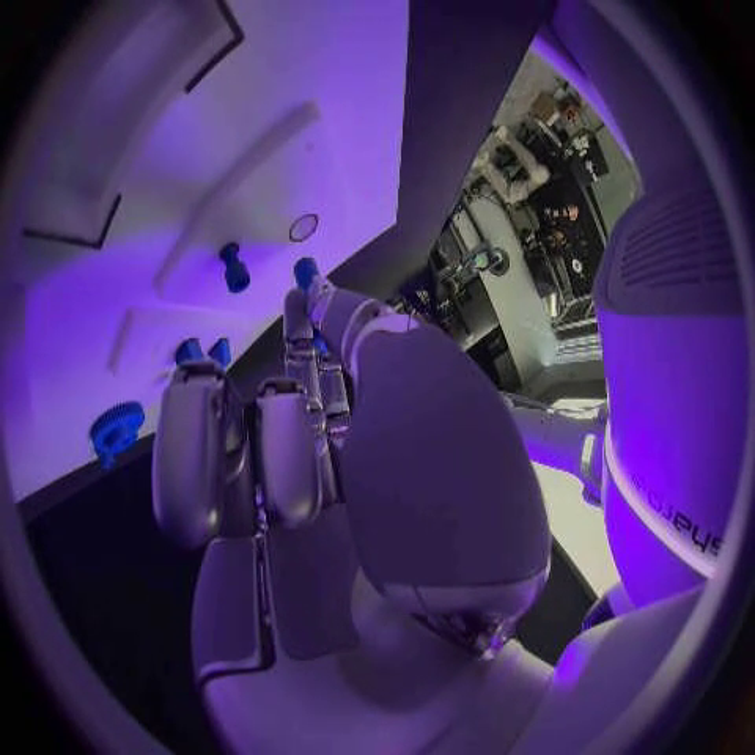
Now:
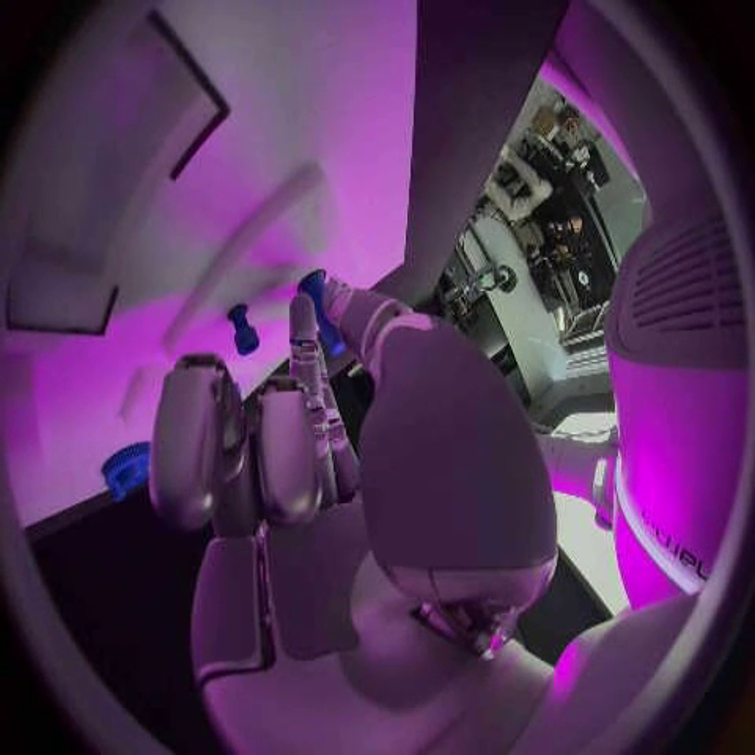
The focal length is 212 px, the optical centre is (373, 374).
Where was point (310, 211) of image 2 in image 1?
[305, 152]
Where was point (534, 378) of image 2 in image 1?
[524, 362]
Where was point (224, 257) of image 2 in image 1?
[220, 189]
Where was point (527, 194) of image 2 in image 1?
[524, 177]
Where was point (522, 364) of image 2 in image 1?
[513, 347]
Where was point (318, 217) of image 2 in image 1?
[313, 160]
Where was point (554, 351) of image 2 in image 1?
[545, 336]
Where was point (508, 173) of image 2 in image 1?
[506, 156]
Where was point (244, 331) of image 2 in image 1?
[235, 267]
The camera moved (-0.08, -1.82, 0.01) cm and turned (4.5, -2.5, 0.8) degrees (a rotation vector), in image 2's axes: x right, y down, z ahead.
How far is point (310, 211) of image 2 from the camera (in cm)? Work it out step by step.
Match in image 1: (305, 152)
Lens distortion: too large to triangulate
Depth ≈ 8.6 cm
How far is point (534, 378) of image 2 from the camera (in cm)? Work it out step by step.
Match in image 1: (524, 362)
Lens distortion: too large to triangulate
Depth ≈ 256.3 cm
